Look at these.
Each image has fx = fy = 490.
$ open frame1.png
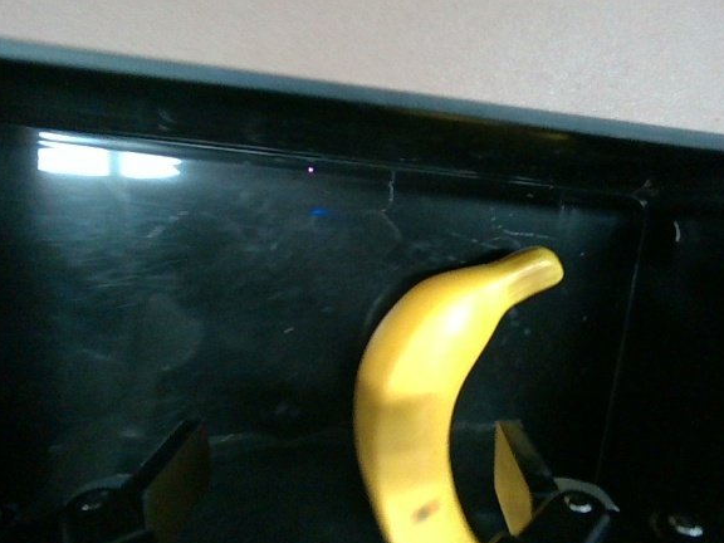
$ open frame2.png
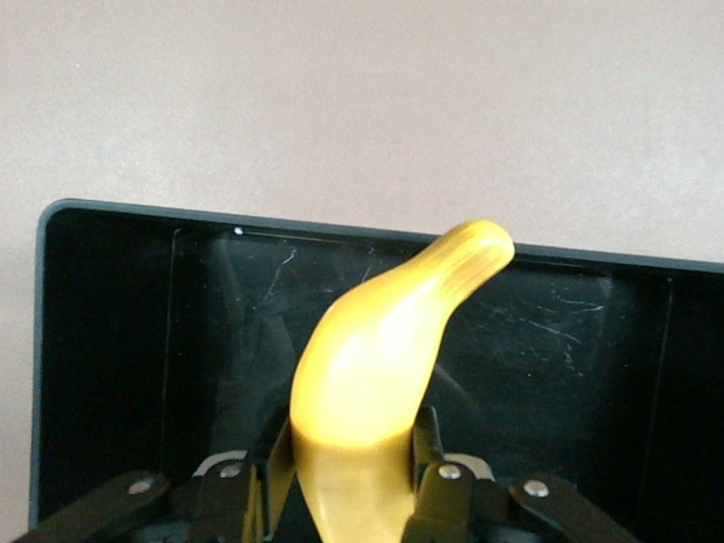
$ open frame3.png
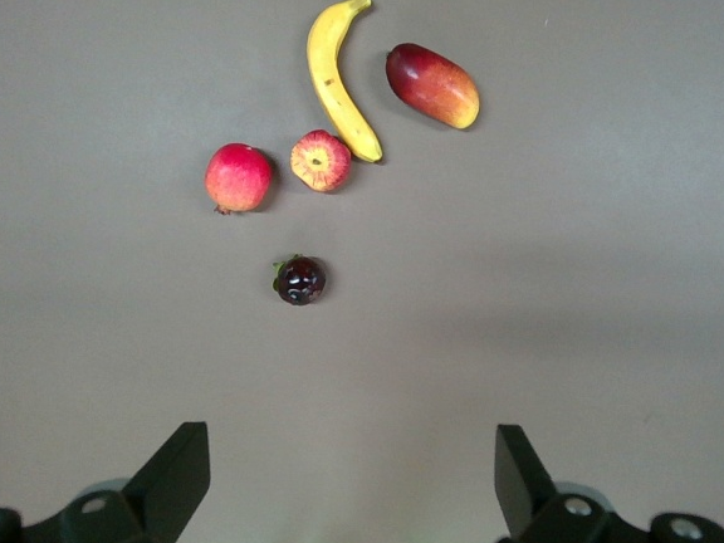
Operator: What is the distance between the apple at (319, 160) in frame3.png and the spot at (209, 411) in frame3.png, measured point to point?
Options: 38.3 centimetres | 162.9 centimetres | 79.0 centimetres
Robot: 38.3 centimetres
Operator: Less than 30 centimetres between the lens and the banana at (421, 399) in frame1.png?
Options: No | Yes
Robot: Yes
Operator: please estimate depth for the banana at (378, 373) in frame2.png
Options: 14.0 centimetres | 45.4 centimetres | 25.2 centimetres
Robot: 14.0 centimetres
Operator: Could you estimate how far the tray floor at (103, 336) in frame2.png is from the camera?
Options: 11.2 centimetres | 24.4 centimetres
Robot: 24.4 centimetres
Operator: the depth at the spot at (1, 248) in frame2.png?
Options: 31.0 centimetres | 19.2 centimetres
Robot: 31.0 centimetres
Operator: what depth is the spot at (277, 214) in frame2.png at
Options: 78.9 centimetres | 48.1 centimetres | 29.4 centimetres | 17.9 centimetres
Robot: 29.4 centimetres
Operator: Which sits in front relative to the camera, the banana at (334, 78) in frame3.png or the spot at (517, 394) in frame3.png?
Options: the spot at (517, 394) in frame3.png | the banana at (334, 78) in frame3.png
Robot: the banana at (334, 78) in frame3.png
